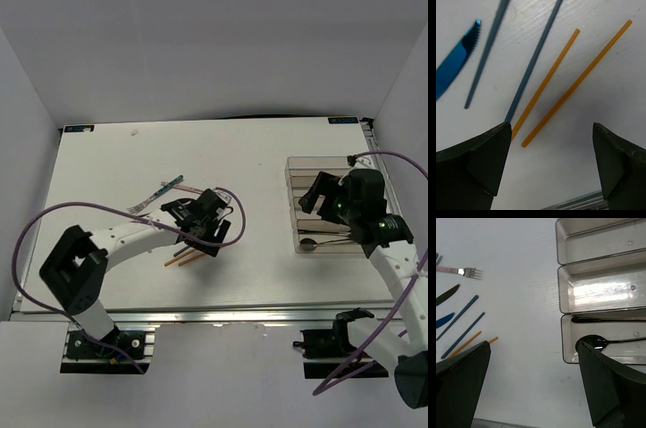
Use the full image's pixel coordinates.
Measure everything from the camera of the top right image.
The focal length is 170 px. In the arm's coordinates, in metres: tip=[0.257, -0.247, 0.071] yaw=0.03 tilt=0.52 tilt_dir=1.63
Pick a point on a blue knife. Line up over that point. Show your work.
Blue knife: pixel (447, 72)
Where the gripper would land: (554, 104)
Error right in the image ~ -0.121 m
Error up in the image ~ 0.038 m
Image right, in the arm's axes = (cos(yaw), sin(yaw)) = (cos(0.03), sin(0.03)) = (1.000, 0.030)
Image up, in the arm's axes = (-sin(yaw), cos(yaw)) = (-0.030, 1.000)
Move = error right * image right + error up * image up = -0.121 * (1.000, 0.030) + 0.038 * (-0.030, 1.000) = (-0.122, 0.034) m
Target = tip + move = (0.257, -0.247) + (-0.122, 0.034) = (0.135, -0.213) m
Distance to move = sqrt((-0.122)**2 + 0.034**2) = 0.127 m
Lined up already (within 0.02 m)? 0.127 >= 0.02, so no
